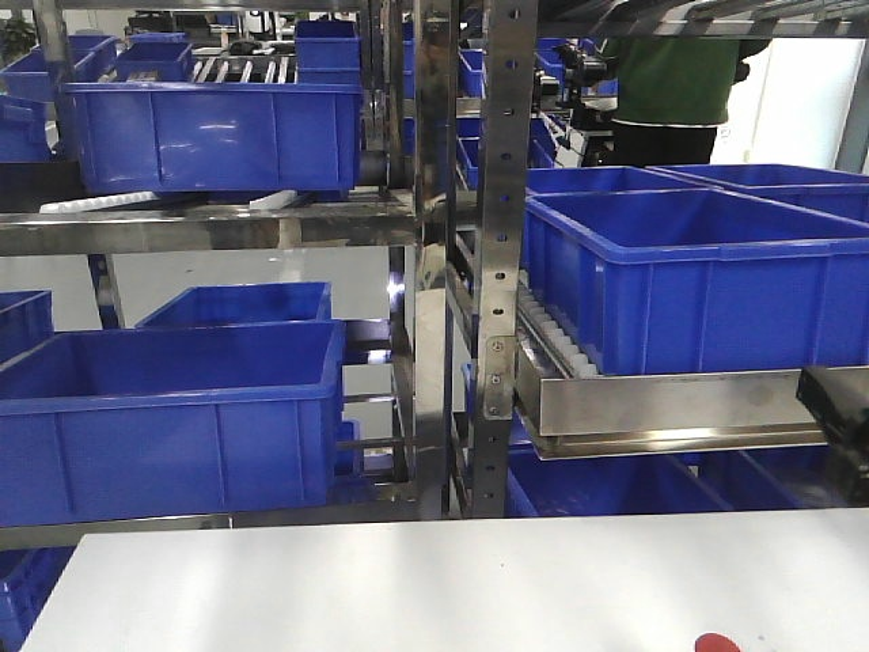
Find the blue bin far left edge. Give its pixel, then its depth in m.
(26, 314), 1.419 m
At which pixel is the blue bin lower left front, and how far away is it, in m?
(120, 423), 0.840 m
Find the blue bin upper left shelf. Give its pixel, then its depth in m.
(185, 139), 1.105 m
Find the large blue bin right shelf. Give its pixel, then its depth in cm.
(676, 277), 74.5 cm
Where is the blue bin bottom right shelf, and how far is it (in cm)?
(755, 478), 131.6 cm
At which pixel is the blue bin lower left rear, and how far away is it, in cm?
(242, 303), 157.1 cm
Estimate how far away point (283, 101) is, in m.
1.10
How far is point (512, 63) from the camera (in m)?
0.72
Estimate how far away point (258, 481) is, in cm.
87.7
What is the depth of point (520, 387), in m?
0.90
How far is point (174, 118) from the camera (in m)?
1.11
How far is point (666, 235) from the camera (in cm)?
118.5
